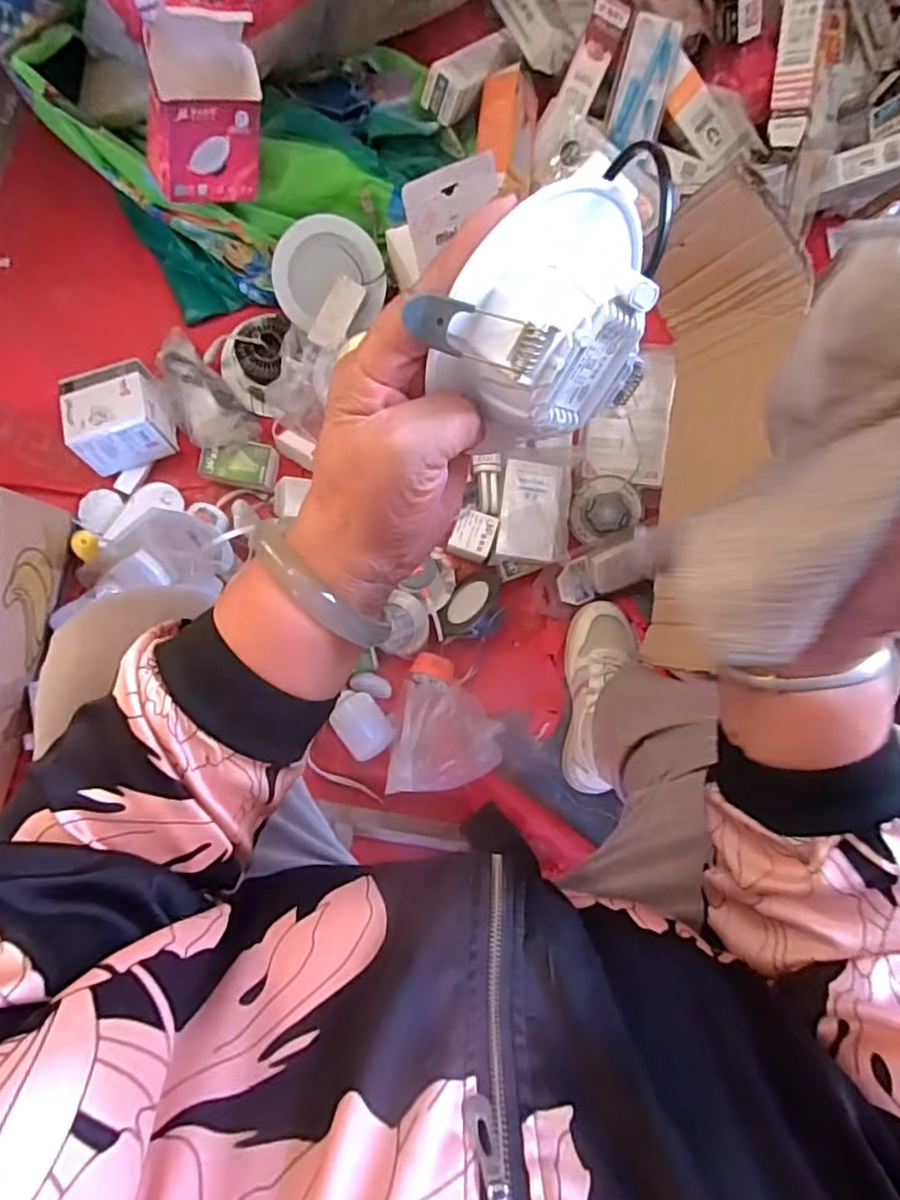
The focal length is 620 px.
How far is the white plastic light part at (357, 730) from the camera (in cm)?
75.4
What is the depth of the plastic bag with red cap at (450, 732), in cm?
75.0
